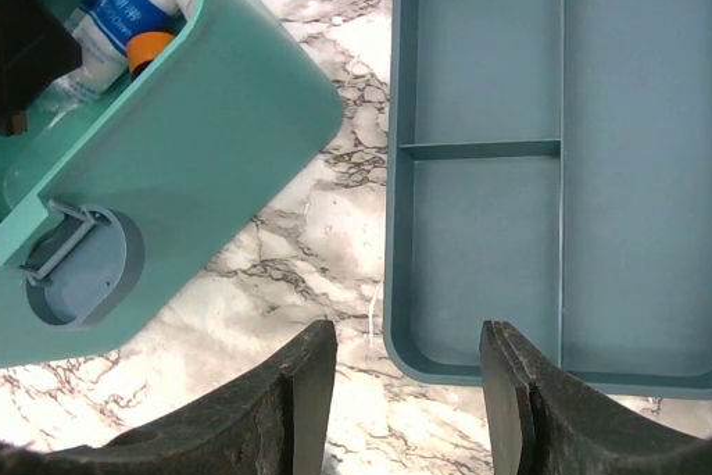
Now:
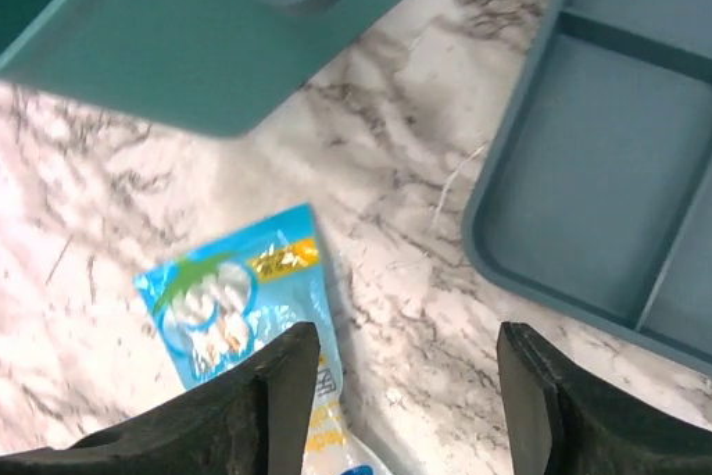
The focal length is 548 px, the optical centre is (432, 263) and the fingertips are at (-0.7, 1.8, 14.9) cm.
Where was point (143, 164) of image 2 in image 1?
[122, 385]
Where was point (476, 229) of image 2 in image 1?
[400, 339]
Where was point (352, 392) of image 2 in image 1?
out of view
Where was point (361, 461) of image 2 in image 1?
out of view
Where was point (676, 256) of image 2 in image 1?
[565, 302]
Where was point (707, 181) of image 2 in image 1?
[559, 234]
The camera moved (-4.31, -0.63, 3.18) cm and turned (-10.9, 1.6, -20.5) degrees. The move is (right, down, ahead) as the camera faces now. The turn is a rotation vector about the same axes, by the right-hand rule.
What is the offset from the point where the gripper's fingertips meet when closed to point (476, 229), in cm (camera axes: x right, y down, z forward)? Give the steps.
Match in image 1: (400, 339)
Lens distortion: small
Without the rotation = (400, 339) rotated by (10.9, -1.6, 20.5) degrees = (379, 218)
Disparity in x = 379 - 476 = -97 px
Pixels from centre = 379 - 432 = -53 px
Depth = (focal length * move right - pixels from centre * move ahead) / disparity = (548 * (-4.31) - (-53) * 3.18) / (-97) = (-2361.88 - (-168.54)) / (-97) = -2193.34 / (-97) = 22.6 cm
Right of the camera = (x - centre x) * depth / focal length = (476 - 432) * 22.6 / 548 = 1.8 cm
Down from the camera = (y - centre y) * depth / focal length = (229 - 263) * 22.6 / 548 = -1.4 cm
From the fingertips = (right, down, depth) - fingertips = (1.8, -1.4, 22.6) - (-0.7, 1.8, 14.9) = (2.5, -3.2, 7.7) cm
If I closed now, would that point be between the fingertips? no
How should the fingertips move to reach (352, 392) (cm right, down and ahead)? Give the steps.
Match in image 1: out of view, so can't triangulate
Depth: about 25.9 cm
Right of the camera = (x - centre x) * depth / focal length = (352 - 432) * 25.9 / 548 = -3.8 cm
Down from the camera = (y - centre y) * depth / focal length = (392 - 263) * 25.9 / 548 = 6.1 cm
From the fingertips = (right, down, depth) - fingertips = (-3.8, 6.1, 25.9) - (-0.7, 1.8, 14.9) = (-3.1, 4.3, 11.0) cm
If I closed now, would that point be between the fingertips? no
